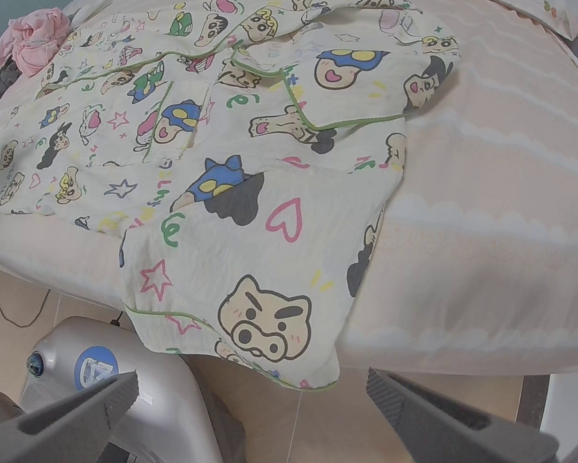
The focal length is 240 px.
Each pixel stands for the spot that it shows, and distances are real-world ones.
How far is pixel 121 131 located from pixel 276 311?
0.209 metres

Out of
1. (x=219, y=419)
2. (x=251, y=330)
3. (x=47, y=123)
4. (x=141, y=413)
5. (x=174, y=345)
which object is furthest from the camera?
(x=219, y=419)

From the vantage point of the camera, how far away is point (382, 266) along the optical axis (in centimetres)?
13.5

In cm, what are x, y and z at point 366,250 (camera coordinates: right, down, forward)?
(3.9, 0.9, 12.2)

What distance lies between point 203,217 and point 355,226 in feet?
0.271

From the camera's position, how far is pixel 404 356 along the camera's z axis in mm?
135

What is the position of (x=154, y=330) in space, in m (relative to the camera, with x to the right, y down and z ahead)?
(-0.088, 0.065, 0.136)

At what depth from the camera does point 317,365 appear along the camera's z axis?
0.368 ft

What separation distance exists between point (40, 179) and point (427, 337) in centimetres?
37.7

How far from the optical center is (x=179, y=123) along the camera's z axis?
17.1 cm

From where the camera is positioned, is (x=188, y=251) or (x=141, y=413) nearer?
(x=188, y=251)

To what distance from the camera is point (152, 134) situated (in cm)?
17.3

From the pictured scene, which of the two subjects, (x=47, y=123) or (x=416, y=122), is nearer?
(x=416, y=122)

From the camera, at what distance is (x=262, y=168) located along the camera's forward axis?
0.136 meters

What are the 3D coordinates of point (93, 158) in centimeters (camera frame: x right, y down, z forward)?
(-17.6, -7.2, 17.5)

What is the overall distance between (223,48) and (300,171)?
181 mm

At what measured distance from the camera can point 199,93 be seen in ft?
0.597

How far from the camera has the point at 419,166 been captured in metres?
0.151

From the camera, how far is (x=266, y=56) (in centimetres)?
20.5

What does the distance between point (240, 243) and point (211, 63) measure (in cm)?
18.6

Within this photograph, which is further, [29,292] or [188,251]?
[29,292]

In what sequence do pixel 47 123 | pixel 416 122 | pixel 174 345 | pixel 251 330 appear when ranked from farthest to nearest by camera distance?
1. pixel 47 123
2. pixel 416 122
3. pixel 174 345
4. pixel 251 330

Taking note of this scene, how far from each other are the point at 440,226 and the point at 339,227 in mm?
69
